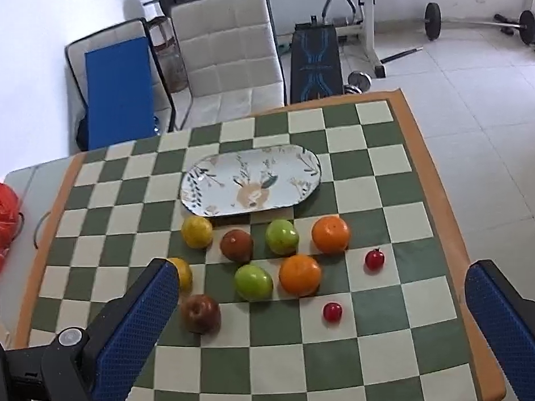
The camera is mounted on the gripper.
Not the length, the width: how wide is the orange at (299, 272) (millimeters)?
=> 64
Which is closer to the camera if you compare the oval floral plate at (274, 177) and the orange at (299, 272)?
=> orange
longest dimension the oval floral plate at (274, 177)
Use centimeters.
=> 28.2
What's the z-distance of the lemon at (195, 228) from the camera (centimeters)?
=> 56.7
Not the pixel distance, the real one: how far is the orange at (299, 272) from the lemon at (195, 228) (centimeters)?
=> 19.8
